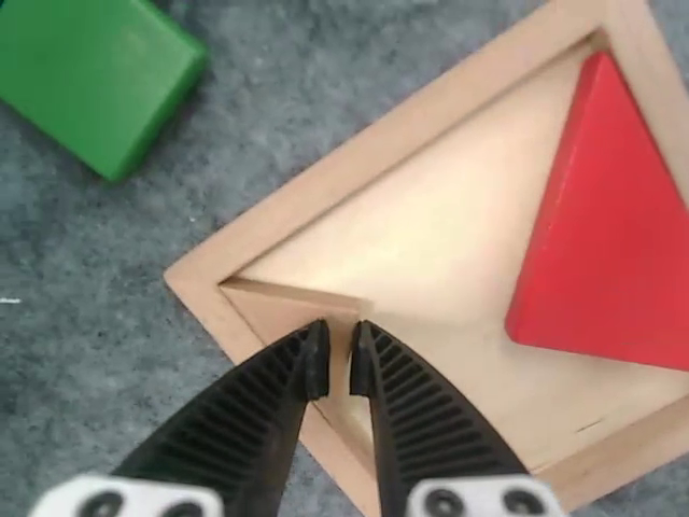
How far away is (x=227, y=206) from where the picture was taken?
12.7 cm

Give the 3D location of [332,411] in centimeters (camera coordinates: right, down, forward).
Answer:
(-0.6, 4.3, 13.8)

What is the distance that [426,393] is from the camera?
0.331 feet

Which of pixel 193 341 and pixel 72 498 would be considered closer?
pixel 72 498

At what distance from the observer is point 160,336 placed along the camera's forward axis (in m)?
0.132

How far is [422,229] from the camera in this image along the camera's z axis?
12.6 centimetres

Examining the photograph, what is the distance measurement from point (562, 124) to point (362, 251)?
0.192ft

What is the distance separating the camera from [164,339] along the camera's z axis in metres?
0.132

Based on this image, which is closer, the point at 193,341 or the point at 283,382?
the point at 283,382

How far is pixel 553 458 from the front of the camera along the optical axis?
146 millimetres

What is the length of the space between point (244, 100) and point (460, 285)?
0.073 metres

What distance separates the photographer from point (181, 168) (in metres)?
0.124

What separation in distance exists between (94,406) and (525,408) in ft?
0.405

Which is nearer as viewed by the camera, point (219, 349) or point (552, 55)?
point (552, 55)

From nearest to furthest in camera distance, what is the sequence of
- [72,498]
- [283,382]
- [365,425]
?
[72,498] → [283,382] → [365,425]

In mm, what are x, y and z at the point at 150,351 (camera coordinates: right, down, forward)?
(-56, 25, 133)

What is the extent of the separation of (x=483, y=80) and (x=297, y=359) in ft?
0.251

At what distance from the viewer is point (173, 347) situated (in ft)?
0.436

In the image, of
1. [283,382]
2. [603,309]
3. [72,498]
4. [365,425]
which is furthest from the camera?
[365,425]

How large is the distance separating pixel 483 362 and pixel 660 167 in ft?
0.217

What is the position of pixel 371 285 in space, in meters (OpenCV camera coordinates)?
(0.005, 0.007, 0.130)

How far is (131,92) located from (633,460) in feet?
0.531

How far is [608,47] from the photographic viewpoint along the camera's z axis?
110 millimetres
